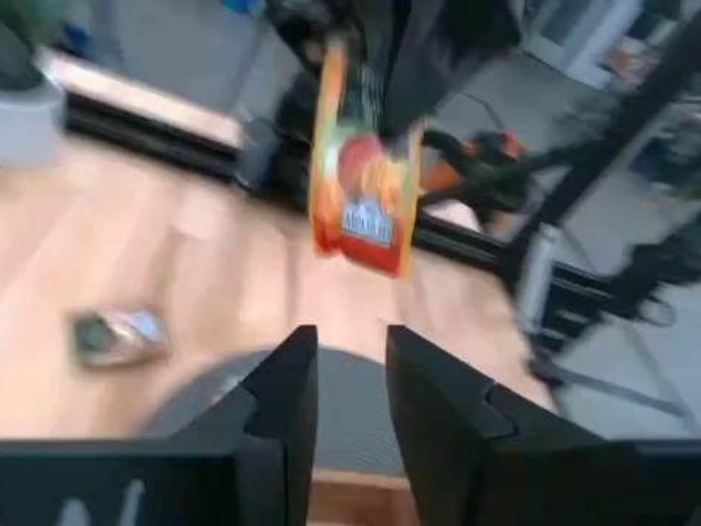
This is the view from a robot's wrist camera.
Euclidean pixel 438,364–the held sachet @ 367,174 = 12.1 cm.
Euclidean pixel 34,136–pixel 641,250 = 86.6 cm.
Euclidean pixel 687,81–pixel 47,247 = 69.8 cm.
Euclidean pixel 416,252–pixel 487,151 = 154.3 cm.
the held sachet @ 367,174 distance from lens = 19.1 cm.
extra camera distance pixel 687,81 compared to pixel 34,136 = 8.5 cm.
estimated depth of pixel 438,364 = 8.3 cm.
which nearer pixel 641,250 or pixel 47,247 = Pixel 47,247.
